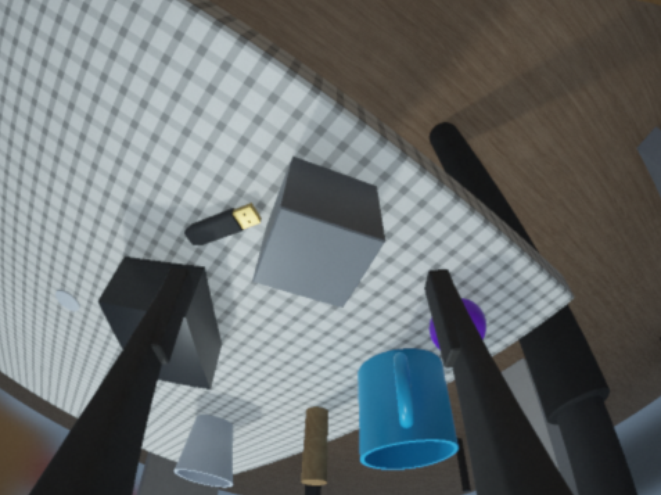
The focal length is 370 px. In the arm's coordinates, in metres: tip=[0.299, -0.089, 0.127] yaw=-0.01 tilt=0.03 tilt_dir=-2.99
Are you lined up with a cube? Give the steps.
Cube: at (320, 235)
Going straight down, the gripper lands at: (320, 147)
Offset right in the image ≈ 0.002 m
Offset up in the image ≈ -0.019 m
Image right, in the arm's axes = (cos(yaw), sin(yaw)) = (cos(-0.01), sin(-0.01)) = (1.000, -0.010)
Image up, in the arm's axes = (-sin(yaw), cos(yaw)) = (0.010, 1.000)
Move = offset right × image right + offset up × image up = 0.002 × (1.000, -0.010) + (-0.019) × (0.010, 1.000) = (0.002, -0.019) m
New position = tip + move = (0.299, -0.089) + (0.002, -0.019) = (0.301, -0.108) m
Length of the move = √(0.002² + (-0.019)²) = 0.019 m
Lined up (within 0.02 m)? 0.019 < 0.02, so yes
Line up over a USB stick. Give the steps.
USB stick: at (222, 225)
Going straight down, the gripper lands at: (320, 147)
Offset right in the image ≈ -0.056 m
Offset up in the image ≈ -0.044 m
Image right, in the arm's axes = (cos(yaw), sin(yaw)) = (cos(-0.01), sin(-0.01)) = (1.000, -0.010)
Image up, in the arm's axes = (-sin(yaw), cos(yaw)) = (0.010, 1.000)
Move = offset right × image right + offset up × image up = -0.056 × (1.000, -0.010) + (-0.044) × (0.010, 1.000) = (-0.056, -0.043) m
New position = tip + move = (0.299, -0.089) + (-0.056, -0.043) = (0.243, -0.132) m
Length of the move = √((-0.056)² + (-0.043)²) = 0.071 m
Lined up before moving (within 0.02 m)? 0.071 ≥ 0.02, so no
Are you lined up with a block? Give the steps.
Block: at (196, 329)
Going straight down, the gripper lands at: (320, 147)
Offset right in the image ≈ -0.079 m
Offset up in the image ≈ -0.107 m
Image right, in the arm's axes = (cos(yaw), sin(yaw)) = (cos(-0.01), sin(-0.01)) = (1.000, -0.010)
Image up, in the arm's axes = (-sin(yaw), cos(yaw)) = (0.010, 1.000)
Move = offset right × image right + offset up × image up = -0.079 × (1.000, -0.010) + (-0.107) × (0.010, 1.000) = (-0.080, -0.106) m
New position = tip + move = (0.299, -0.089) + (-0.080, -0.106) = (0.219, -0.195) m
Length of the move = √((-0.080)² + (-0.106)²) = 0.133 m
Lined up (within 0.02 m)? 0.133 ≥ 0.02, so no
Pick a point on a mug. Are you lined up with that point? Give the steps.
Mug: at (385, 413)
Going straight down, the gripper lands at: (320, 147)
Offset right in the image ≈ 0.046 m
Offset up in the image ≈ -0.178 m
Image right, in the arm's axes = (cos(yaw), sin(yaw)) = (cos(-0.01), sin(-0.01)) = (1.000, -0.010)
Image up, in the arm's axes = (-sin(yaw), cos(yaw)) = (0.010, 1.000)
Move = offset right × image right + offset up × image up = 0.046 × (1.000, -0.010) + (-0.178) × (0.010, 1.000) = (0.044, -0.178) m
New position = tip + move = (0.299, -0.089) + (0.044, -0.178) = (0.343, -0.267) m
Length of the move = √(0.044² + (-0.178)²) = 0.183 m
Lined up (within 0.02 m)? 0.183 ≥ 0.02, so no
